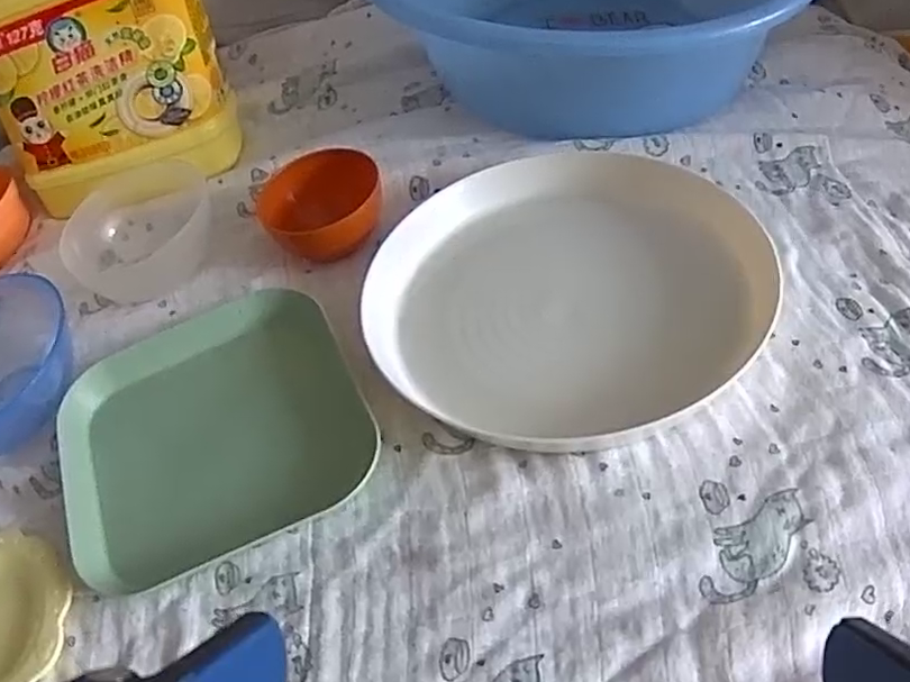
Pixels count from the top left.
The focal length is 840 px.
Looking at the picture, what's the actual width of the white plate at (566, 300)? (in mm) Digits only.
187
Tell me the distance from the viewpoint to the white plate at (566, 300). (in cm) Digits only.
38.4
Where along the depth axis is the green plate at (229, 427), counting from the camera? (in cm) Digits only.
35.3
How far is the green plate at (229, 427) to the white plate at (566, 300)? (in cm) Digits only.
16.4
